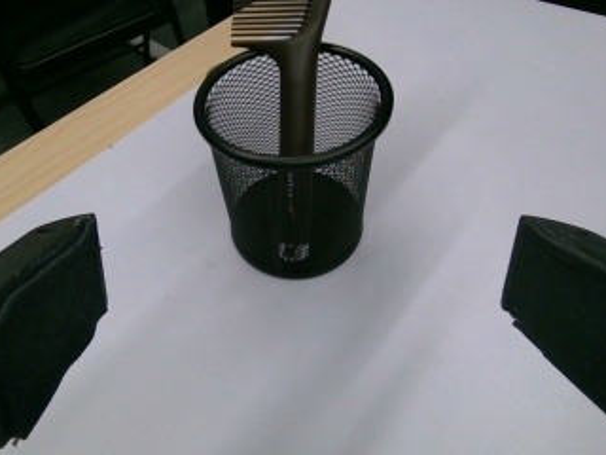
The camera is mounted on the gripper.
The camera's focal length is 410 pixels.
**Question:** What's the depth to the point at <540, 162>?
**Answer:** 0.296 metres from the camera.

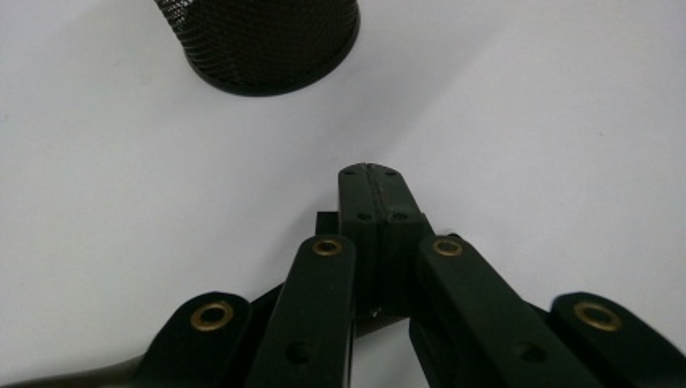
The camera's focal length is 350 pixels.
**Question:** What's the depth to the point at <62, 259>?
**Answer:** 0.126 metres from the camera.

